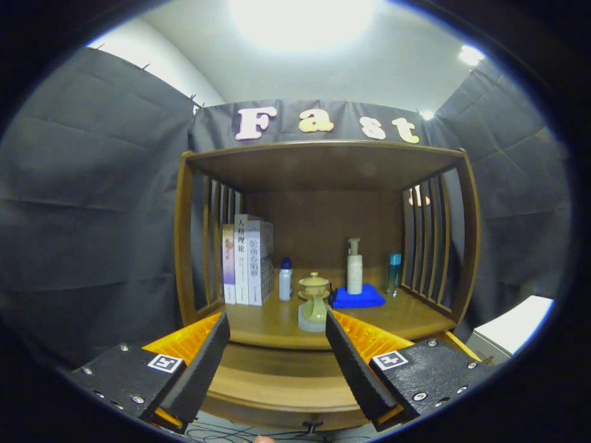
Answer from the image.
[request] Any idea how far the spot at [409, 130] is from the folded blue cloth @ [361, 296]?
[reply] 144.6 cm.
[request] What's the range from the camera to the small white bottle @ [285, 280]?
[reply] 50.0 cm.
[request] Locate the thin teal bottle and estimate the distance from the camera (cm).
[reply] [394, 274], 50.0 cm
